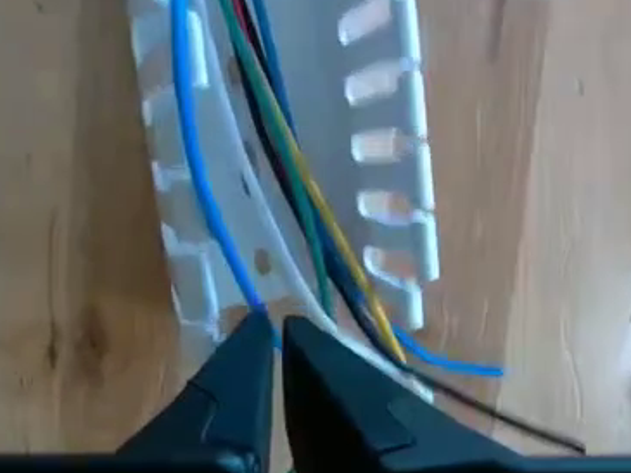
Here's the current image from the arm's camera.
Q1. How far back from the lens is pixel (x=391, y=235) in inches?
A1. 5.9 inches

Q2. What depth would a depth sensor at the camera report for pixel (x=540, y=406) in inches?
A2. 7.3 inches

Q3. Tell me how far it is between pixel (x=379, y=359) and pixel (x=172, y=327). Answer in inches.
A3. 2.3 inches

